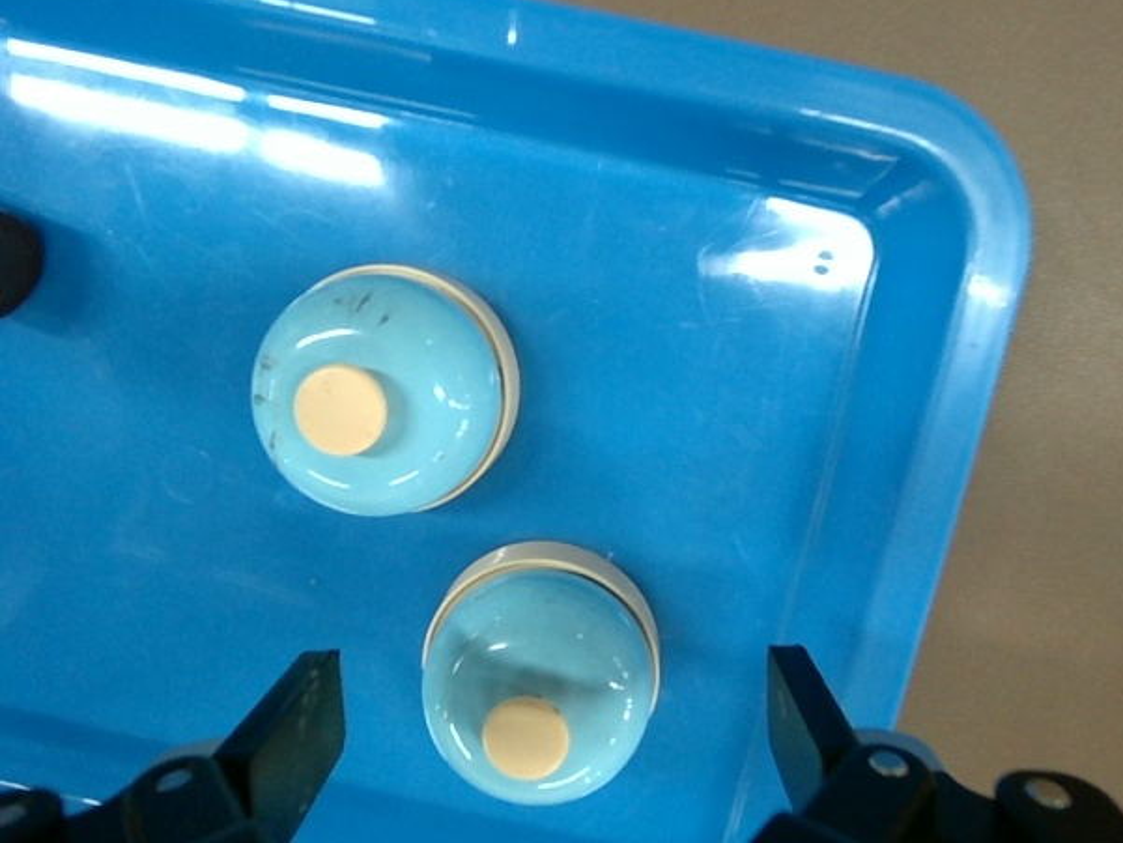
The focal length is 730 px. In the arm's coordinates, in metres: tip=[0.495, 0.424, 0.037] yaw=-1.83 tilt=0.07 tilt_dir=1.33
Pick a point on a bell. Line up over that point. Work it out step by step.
Bell: pixel (539, 694)
Where the gripper would land: (556, 654)
Error right in the image: about -0.003 m
Error up in the image: about -0.007 m
Image right, in the arm's axes = (cos(yaw), sin(yaw)) = (cos(-1.83), sin(-1.83)) = (-0.256, -0.967)
Image up, in the arm's axes = (-sin(yaw), cos(yaw)) = (0.967, -0.256)
Move = error right * image right + error up * image up = -0.003 * (-0.256, -0.967) + (-0.007) * (0.967, -0.256) = (-0.006, 0.005) m
Target = tip + move = (0.495, 0.424) + (-0.006, 0.005) = (0.489, 0.429) m
Length of the move = sqrt((-0.006)^2 + 0.005^2) = 0.008 m
Lined up to begin with (within 0.02 m)? 0.008 < 0.02, so yes
